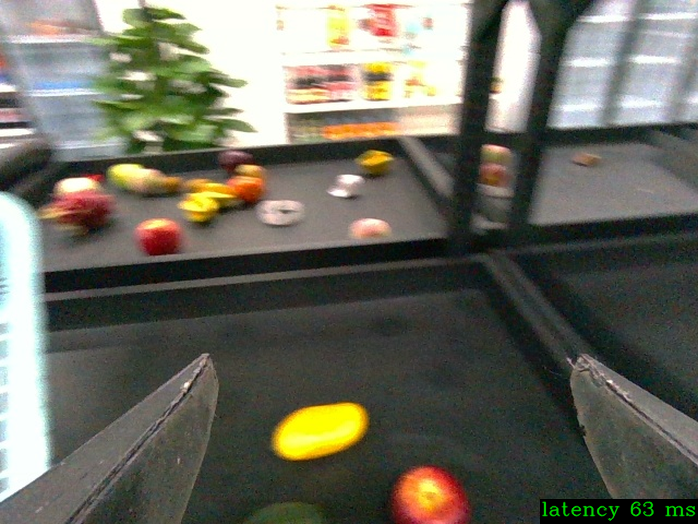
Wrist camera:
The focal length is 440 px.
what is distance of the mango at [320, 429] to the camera 0.557 m
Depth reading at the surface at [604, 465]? 0.085 m
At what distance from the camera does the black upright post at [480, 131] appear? 0.730 m
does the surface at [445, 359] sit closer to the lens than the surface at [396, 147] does Yes
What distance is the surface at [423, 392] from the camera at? 0.648 m
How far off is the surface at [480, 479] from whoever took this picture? 0.530 m
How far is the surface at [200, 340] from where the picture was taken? 0.753 m
